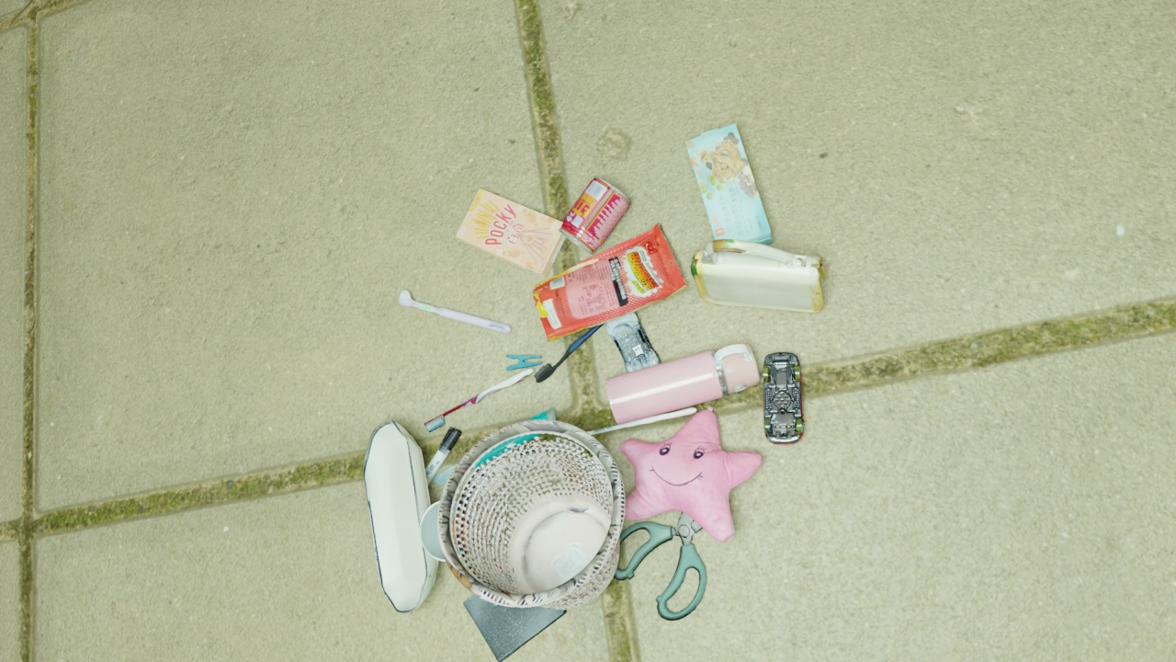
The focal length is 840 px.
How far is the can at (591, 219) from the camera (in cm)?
120.6
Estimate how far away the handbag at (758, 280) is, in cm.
107.1
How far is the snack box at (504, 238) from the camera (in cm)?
126.1
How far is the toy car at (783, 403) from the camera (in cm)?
109.4
